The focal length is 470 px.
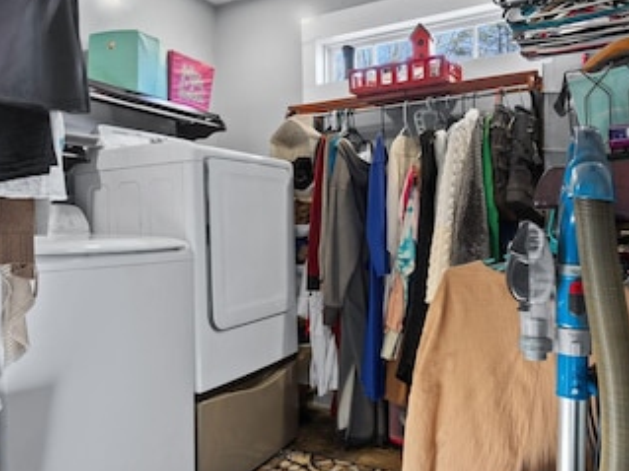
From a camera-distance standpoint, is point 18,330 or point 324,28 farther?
point 324,28

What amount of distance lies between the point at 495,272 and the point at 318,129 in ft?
6.32

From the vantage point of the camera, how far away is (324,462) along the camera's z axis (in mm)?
2139

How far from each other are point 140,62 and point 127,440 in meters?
1.65

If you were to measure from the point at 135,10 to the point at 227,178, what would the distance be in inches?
51.4

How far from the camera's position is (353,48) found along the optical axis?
9.03ft

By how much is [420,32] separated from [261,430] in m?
1.97

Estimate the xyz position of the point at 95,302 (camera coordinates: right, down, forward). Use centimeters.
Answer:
(-67, 20, 147)

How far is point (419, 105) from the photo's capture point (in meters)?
2.33

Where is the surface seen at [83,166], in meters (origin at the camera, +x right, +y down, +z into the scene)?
(-1.04, -0.32, 2.14)

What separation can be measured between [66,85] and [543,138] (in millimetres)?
1944

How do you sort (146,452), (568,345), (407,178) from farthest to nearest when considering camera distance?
(407,178) > (146,452) > (568,345)

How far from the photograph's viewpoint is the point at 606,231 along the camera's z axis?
0.48 metres

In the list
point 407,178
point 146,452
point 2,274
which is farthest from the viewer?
point 407,178

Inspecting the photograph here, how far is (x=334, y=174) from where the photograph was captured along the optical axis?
83.6 inches

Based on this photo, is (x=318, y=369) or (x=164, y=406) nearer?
(x=164, y=406)

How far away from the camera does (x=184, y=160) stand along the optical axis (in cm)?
184

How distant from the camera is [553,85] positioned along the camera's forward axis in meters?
2.14

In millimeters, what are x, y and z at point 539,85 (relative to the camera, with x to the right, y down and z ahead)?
(1037, -693, 2109)

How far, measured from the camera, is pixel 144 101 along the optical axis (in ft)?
7.29

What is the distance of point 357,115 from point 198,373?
153cm

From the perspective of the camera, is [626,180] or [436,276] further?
[436,276]

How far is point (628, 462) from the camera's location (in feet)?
1.48
